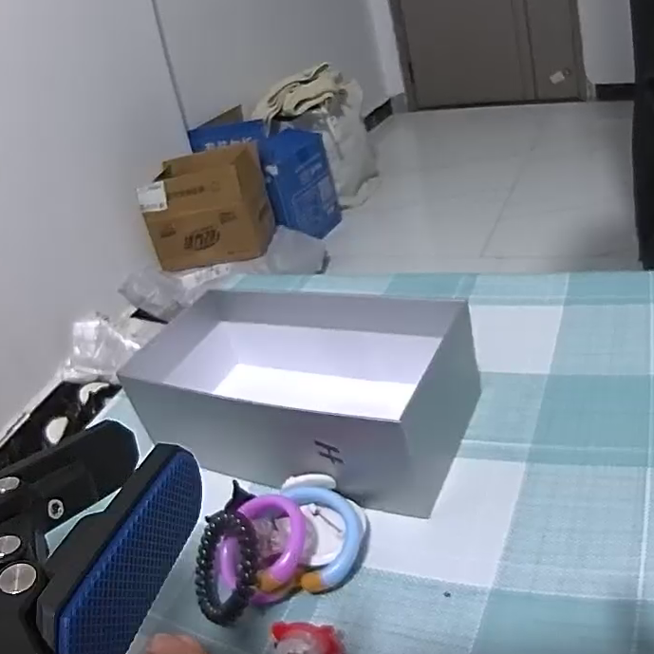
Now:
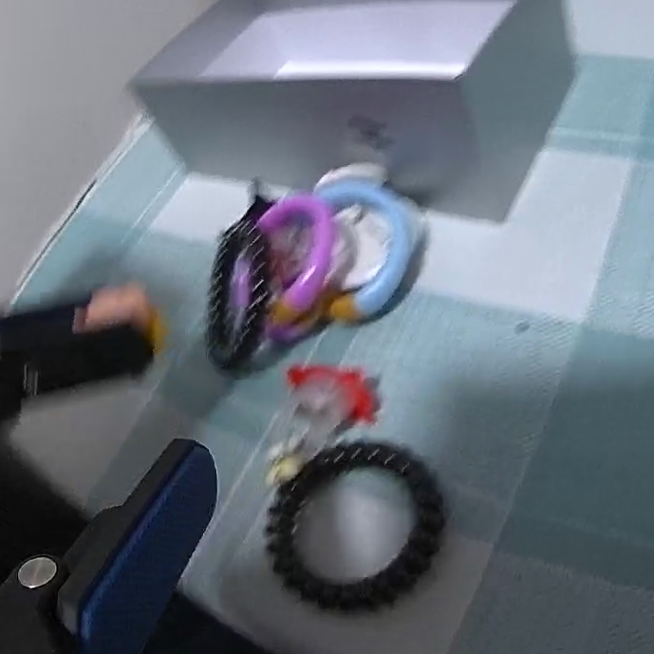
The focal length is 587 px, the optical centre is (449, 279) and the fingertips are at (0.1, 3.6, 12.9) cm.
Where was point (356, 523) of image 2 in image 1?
out of view
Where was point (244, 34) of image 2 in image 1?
[206, 339]
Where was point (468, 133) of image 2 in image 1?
[404, 455]
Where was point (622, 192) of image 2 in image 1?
[519, 490]
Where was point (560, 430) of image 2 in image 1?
out of view
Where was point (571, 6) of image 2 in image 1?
[479, 327]
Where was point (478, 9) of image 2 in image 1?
[407, 341]
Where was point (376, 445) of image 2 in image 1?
out of view
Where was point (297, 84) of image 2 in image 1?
[267, 408]
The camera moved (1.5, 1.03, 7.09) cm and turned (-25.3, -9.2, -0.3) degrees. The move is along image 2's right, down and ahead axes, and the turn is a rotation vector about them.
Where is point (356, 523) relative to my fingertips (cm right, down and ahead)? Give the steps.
Same point in image 1: out of view, so can't triangulate
Depth ≈ 15.3 cm
Right of the camera ≈ -2.6 cm
Down from the camera ≈ 6.8 cm
Offset = (right, down, depth) − fingertips = (-2.6, 6.8, 15.3) − (0.1, 3.6, 12.9) = (-2.7, 3.2, 2.4) cm
Between the fingers? no
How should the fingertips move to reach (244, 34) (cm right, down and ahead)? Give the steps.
Same point in image 1: (206, 339)
Lens distortion: too large to triangulate
Depth ≈ 29.1 cm
Right of the camera ≈ -11.4 cm
Down from the camera ≈ -13.6 cm
Offset = (right, down, depth) − fingertips = (-11.4, -13.6, 29.1) − (0.1, 3.6, 12.9) = (-11.5, -17.2, 16.2) cm
Between the fingers? no
